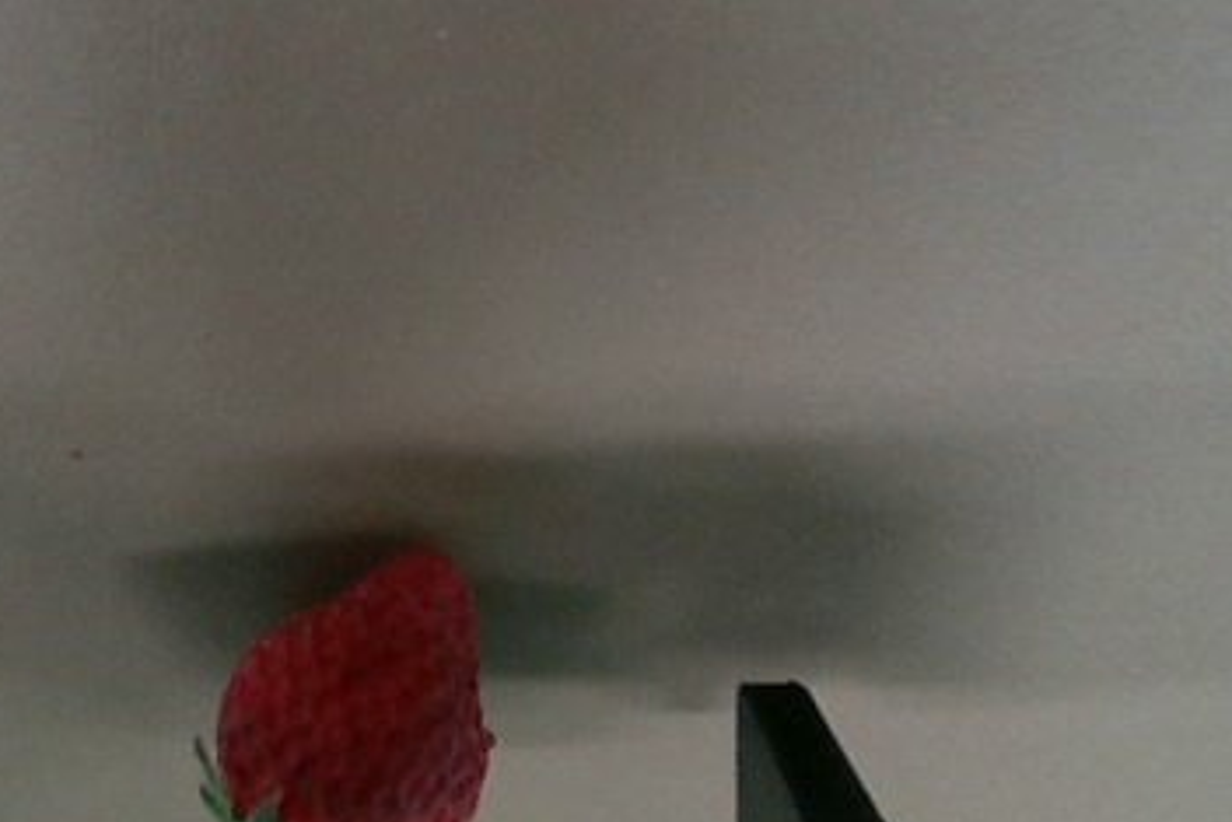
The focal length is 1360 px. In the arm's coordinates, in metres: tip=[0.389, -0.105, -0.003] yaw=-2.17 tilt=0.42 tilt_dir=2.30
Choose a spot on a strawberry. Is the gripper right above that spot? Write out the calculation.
Strawberry: pixel (348, 743)
Spot straight below the gripper: (343, 718)
Offset right in the picture ≈ 0.003 m
Offset up in the picture ≈ 0.012 m
Picture right, in the arm's axes = (cos(yaw), sin(yaw)) = (cos(-2.17), sin(-2.17)) = (-0.564, -0.826)
Picture up, in the arm's axes = (-sin(yaw), cos(yaw)) = (0.826, -0.564)
Move = offset right * picture right + offset up * picture up = 0.003 * (-0.564, -0.826) + 0.012 * (0.826, -0.564) = (0.008, -0.009) m
New position = tip + move = (0.389, -0.105) + (0.008, -0.009) = (0.397, -0.114) m
Length of the move = sqrt(0.008^2 + (-0.009)^2) = 0.012 m
Lined up (within 0.02 m)? 0.012 < 0.02, so yes
